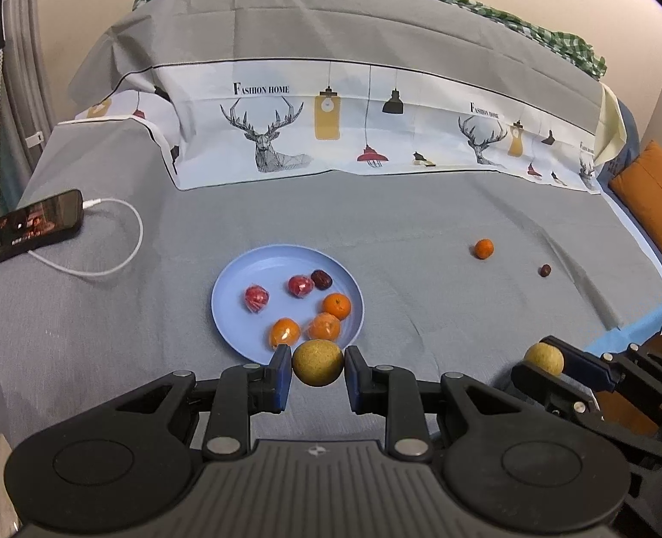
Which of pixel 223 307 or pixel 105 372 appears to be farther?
pixel 223 307

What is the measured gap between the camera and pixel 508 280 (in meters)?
0.529

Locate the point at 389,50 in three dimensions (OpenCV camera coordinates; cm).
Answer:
(14.3, -52.0, 62.1)

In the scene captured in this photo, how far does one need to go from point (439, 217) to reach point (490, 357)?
0.314 meters

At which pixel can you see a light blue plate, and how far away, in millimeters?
(239,298), 412 millimeters

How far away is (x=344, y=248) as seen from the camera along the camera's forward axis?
1.710 feet

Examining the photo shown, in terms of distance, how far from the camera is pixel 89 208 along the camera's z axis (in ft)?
0.929

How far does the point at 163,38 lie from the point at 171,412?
0.727 metres

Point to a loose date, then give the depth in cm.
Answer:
[545, 270], 54.8 cm

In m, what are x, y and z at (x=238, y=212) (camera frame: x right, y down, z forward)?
(-0.163, -0.101, 0.542)

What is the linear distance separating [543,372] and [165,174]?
59.3 cm

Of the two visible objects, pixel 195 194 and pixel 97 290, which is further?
pixel 195 194

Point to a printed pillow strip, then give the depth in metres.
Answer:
(372, 131), 0.738 metres

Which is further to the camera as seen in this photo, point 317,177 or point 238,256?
point 317,177

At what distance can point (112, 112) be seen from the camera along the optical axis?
0.453m

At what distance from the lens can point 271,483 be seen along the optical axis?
4.9 cm

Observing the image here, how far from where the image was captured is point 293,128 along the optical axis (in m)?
0.685

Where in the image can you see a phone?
(33, 223)

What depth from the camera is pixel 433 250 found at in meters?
0.550

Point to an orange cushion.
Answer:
[647, 195]

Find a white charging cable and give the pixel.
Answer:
[141, 233]

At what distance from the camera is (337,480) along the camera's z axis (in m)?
0.051

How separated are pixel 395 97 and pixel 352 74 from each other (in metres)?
0.124
